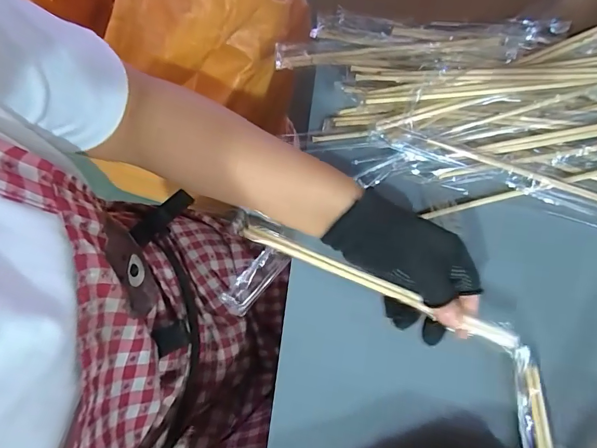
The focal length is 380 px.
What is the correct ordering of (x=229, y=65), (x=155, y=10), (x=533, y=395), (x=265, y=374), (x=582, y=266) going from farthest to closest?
(x=229, y=65) → (x=265, y=374) → (x=155, y=10) → (x=582, y=266) → (x=533, y=395)

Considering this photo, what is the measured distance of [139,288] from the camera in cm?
32.0

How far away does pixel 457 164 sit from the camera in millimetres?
381

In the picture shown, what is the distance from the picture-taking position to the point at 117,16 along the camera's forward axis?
1.349 feet

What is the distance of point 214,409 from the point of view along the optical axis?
1.378 ft

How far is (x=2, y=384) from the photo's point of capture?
184mm

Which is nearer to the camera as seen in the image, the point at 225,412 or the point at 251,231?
the point at 251,231

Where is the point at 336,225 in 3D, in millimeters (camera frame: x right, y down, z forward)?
(30, 1, 301)

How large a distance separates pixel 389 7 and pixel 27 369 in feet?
1.605

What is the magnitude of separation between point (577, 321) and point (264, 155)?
0.323 meters

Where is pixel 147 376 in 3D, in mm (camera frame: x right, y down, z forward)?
(-117, 119, 298)

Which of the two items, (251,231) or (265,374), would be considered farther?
(265,374)

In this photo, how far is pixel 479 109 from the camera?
0.394 meters

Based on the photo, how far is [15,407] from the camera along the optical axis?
0.189 meters

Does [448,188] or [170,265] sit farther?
[170,265]

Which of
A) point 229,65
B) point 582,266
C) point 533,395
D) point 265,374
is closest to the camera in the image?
point 533,395

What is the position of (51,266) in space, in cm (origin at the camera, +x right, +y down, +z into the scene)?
(-14.3, 2.4, 22.1)

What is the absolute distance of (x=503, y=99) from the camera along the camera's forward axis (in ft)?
1.278

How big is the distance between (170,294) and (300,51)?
1.029 ft

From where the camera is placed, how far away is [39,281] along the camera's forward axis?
21.2 cm

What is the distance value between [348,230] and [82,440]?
218 mm

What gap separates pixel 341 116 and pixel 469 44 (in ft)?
0.503

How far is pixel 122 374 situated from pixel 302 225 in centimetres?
17.6
